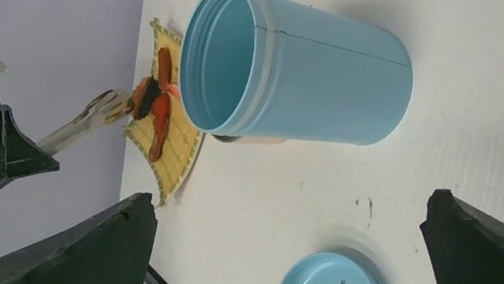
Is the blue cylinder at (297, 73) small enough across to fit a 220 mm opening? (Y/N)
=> Y.
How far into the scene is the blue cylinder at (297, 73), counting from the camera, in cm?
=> 30.9
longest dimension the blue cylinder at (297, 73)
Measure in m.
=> 0.186
